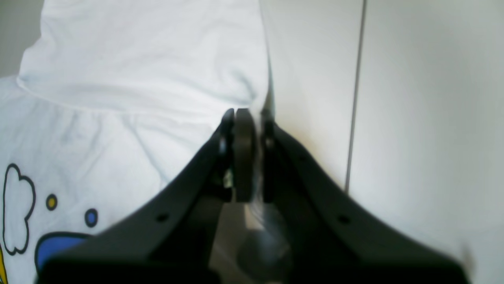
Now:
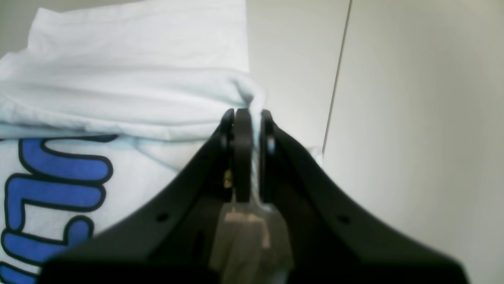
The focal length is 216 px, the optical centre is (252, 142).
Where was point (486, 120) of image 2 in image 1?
out of view
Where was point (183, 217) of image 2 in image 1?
on the gripper
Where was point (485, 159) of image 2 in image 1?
out of view
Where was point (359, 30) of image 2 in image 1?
[383, 66]
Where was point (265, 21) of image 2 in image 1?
[244, 80]
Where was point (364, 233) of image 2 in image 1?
on the gripper
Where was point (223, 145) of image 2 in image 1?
on the gripper
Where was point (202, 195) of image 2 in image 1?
on the gripper
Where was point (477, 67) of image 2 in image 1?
out of view
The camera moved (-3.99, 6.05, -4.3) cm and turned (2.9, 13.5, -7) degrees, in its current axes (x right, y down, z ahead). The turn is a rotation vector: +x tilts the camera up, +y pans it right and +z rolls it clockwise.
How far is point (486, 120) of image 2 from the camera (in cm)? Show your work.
In image 1: out of view, so can't triangulate
Depth by eye ~ 15.0 cm
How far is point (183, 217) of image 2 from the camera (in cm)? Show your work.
In image 1: it moves with the camera, so can't triangulate
Depth by eye ~ 5.9 cm
